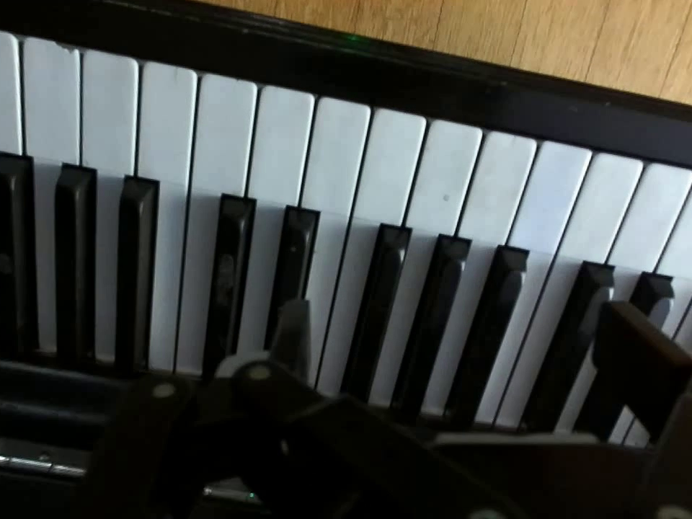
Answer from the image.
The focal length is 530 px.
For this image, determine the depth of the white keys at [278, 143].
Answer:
~22.3 centimeters
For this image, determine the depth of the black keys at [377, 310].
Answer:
~24.7 centimeters
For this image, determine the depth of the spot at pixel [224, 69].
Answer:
~22.5 centimeters
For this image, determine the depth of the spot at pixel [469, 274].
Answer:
~24.4 centimeters
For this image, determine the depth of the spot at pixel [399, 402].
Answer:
~26.9 centimeters
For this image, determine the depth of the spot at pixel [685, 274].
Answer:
~24.3 centimeters
